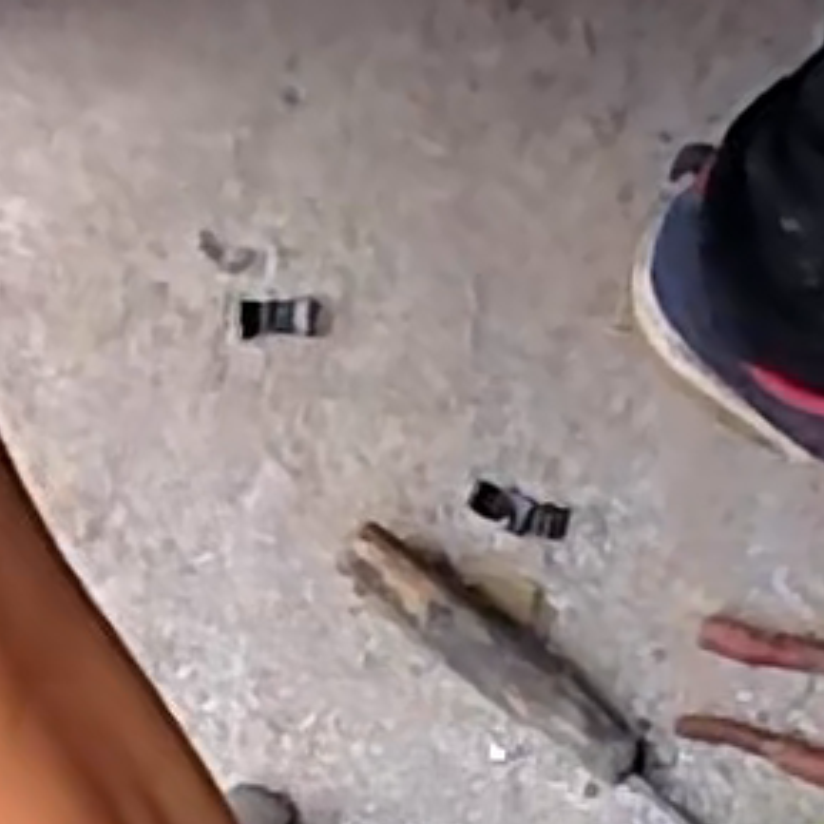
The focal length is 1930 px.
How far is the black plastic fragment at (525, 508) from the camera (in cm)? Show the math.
Opposite edges: (469, 494), (568, 530)
True span ≈ 3.8 cm
Span in the image = √((568 - 469)² + (530 - 494)²) = 105 px
Depth = focal length · true span / span in the image = 1930 · 3.8 / 105 = 69.8 cm
